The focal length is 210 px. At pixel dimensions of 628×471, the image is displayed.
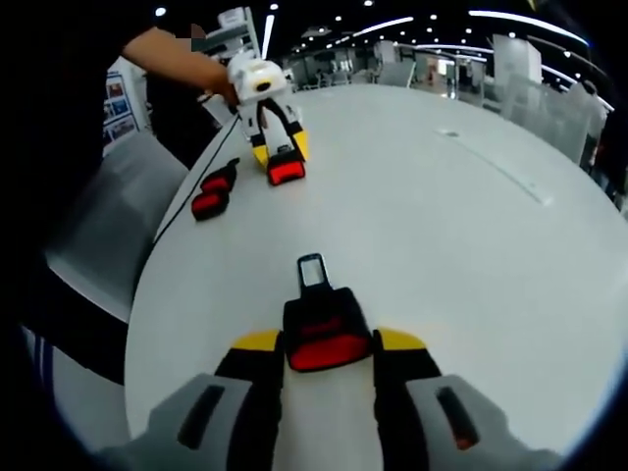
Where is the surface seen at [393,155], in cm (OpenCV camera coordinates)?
(11.4, -13.3, 29.1)

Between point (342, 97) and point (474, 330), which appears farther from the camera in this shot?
point (342, 97)

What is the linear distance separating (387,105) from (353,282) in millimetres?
686

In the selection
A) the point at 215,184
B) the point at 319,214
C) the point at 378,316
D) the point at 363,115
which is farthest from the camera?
the point at 363,115

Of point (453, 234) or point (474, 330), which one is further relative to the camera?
point (453, 234)

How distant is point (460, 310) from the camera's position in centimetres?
12.0

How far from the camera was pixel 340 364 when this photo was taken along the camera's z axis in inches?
4.10

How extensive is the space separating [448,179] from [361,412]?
27.4 centimetres

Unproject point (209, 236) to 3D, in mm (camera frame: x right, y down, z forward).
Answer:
(-138, -5, 229)

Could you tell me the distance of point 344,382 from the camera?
0.106 m

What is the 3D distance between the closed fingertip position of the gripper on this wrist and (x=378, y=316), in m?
0.038

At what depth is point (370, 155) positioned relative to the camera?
0.981 feet

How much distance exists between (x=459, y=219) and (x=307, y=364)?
19.3cm

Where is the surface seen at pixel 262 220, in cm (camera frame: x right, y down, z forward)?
(-6.7, -2.3, 22.9)

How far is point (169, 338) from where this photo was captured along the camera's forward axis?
0.458 ft

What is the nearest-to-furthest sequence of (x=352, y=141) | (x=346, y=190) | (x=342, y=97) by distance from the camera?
(x=346, y=190)
(x=352, y=141)
(x=342, y=97)

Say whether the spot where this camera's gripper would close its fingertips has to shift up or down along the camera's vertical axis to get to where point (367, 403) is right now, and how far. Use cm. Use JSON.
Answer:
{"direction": "down", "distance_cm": 3.6}

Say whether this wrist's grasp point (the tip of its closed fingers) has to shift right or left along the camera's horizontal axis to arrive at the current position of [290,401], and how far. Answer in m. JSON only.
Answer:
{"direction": "left", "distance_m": 0.023}

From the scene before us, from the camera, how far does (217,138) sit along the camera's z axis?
2.161 ft

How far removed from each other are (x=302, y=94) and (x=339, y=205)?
4.499ft

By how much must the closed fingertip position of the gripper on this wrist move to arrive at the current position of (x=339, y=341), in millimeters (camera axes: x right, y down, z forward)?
(6, -6, -22)

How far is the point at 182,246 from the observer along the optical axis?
0.747ft

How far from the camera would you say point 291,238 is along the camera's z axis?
20.1 centimetres

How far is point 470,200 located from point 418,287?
14.2cm

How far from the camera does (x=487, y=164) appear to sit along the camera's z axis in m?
0.248

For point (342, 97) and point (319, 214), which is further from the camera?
point (342, 97)

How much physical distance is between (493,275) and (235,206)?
306mm
